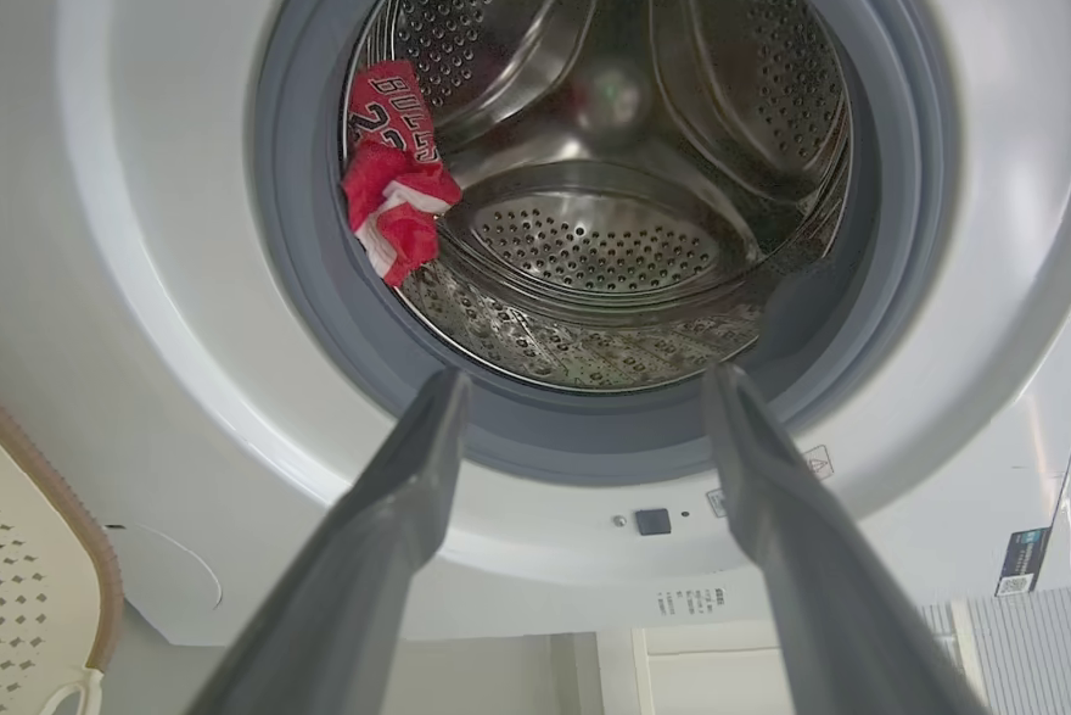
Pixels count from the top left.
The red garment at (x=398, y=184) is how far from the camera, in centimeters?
39.7

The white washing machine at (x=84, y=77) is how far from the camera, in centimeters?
27.4

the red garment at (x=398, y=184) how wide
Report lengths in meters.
0.064

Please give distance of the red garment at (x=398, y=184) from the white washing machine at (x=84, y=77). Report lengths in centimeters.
16.7

